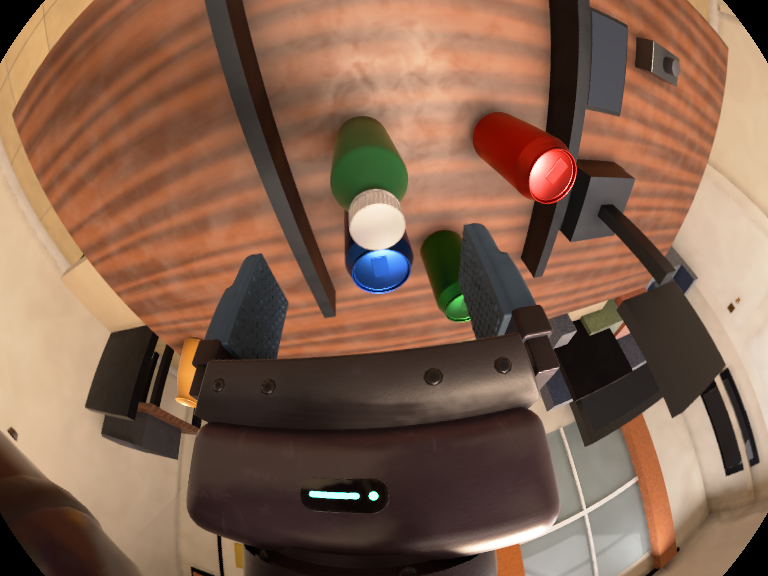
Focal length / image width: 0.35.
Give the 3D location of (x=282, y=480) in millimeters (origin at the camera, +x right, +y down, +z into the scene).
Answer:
(-23, 43, 46)

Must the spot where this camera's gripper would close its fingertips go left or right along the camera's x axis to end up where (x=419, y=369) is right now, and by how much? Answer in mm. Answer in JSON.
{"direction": "right", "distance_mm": 18}

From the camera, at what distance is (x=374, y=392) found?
0.060 m

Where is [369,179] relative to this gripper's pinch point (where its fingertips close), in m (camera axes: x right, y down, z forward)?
(0.001, -0.054, 0.019)

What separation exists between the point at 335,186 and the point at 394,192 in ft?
0.134

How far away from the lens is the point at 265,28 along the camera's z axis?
0.152 metres

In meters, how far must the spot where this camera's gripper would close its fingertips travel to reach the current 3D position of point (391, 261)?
0.110

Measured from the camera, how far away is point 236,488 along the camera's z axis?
0.144ft

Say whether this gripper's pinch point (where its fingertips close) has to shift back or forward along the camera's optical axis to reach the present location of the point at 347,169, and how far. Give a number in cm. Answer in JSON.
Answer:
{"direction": "forward", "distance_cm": 2.6}

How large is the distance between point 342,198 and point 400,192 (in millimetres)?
38

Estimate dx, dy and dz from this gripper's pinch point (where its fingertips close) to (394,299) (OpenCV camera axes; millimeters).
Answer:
(28, 30, 332)

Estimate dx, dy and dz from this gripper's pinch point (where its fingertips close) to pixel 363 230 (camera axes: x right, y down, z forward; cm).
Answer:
(-0.1, -2.0, 0.8)

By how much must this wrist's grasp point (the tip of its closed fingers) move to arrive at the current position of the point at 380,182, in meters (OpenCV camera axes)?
(0.007, -0.052, 0.020)

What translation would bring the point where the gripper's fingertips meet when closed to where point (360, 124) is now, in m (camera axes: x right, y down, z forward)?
(-0.011, -0.134, 0.076)

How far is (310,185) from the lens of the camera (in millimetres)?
293

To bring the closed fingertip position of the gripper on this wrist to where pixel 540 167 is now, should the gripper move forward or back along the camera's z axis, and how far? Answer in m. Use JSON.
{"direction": "forward", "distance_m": 0.049}

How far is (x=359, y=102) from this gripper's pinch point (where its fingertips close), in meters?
0.207

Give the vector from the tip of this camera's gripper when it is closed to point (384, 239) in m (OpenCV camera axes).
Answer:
(0.010, -0.016, 0.014)

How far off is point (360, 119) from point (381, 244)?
0.525 ft

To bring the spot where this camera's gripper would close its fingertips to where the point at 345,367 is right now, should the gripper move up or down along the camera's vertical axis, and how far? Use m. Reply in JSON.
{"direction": "down", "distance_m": 0.031}
